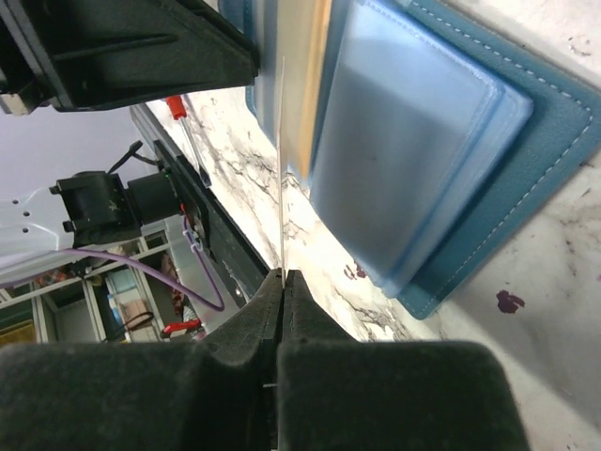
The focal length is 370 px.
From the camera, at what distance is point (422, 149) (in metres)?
0.11

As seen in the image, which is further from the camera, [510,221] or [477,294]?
[477,294]

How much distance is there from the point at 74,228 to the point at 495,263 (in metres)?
0.44

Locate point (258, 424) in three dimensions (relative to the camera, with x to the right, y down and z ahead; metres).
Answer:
(-0.008, 0.033, 0.062)

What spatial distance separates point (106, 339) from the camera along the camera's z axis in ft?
7.46

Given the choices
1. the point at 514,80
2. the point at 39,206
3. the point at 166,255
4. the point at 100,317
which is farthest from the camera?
the point at 166,255

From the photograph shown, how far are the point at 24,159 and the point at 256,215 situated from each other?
1.912ft

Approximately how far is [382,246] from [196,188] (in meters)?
0.36

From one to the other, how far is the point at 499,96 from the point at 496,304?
6.8cm

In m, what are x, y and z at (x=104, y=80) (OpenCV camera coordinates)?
(-0.090, -0.067, 0.164)

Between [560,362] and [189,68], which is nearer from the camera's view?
[560,362]

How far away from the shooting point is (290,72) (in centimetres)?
15.3

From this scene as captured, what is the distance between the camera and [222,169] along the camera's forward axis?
1.077 feet

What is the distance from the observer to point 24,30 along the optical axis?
0.14 metres

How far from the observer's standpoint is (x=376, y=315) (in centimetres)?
18.7

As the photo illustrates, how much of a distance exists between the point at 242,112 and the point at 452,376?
0.23 meters

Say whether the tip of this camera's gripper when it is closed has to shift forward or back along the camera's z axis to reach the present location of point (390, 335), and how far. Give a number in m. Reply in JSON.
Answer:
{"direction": "forward", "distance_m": 0.033}

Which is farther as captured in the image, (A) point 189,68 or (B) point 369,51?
(A) point 189,68

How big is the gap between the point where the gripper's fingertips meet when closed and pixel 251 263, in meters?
0.22

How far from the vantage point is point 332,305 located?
0.23 m

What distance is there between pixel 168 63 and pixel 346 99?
87 millimetres

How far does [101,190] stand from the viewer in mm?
441

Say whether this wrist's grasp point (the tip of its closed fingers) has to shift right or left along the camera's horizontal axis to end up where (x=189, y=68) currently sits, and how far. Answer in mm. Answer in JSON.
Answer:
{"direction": "left", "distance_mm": 46}

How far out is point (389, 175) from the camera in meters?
0.12

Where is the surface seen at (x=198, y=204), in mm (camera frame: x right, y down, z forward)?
(-125, -28, 440)

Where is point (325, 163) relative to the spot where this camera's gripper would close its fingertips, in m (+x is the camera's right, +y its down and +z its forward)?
(0.015, -0.047, 0.006)

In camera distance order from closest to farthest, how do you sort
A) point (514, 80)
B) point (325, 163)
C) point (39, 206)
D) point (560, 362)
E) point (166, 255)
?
point (514, 80) → point (560, 362) → point (325, 163) → point (39, 206) → point (166, 255)
